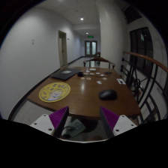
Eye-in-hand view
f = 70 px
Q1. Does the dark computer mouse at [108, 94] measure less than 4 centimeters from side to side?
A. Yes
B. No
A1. B

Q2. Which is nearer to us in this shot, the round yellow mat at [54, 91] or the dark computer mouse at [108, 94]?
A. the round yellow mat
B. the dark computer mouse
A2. B

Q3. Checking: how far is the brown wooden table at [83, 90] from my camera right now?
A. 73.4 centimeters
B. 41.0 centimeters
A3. B

